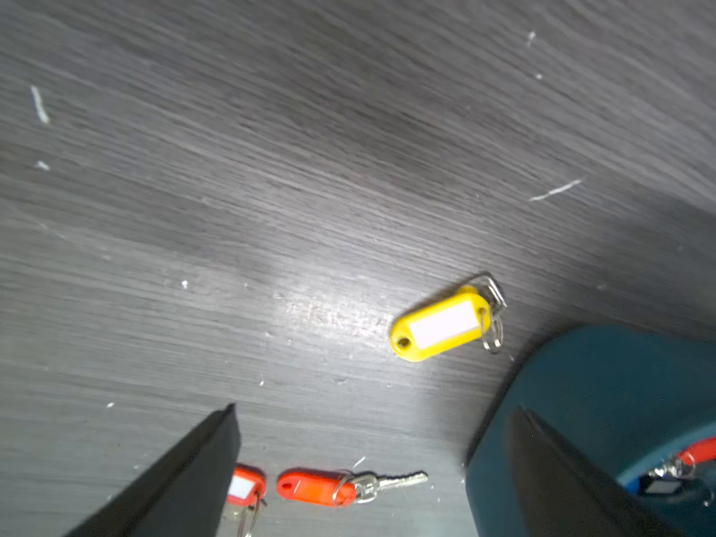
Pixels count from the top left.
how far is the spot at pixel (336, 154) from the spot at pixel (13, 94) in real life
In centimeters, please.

9.9 centimeters

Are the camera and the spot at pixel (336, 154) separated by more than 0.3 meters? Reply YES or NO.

NO

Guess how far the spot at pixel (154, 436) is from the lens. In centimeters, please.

15.4 centimeters

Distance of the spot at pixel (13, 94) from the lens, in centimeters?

9.2 centimeters

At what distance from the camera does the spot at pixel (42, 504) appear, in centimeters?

16.3 centimeters

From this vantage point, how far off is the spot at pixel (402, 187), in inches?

4.6 inches

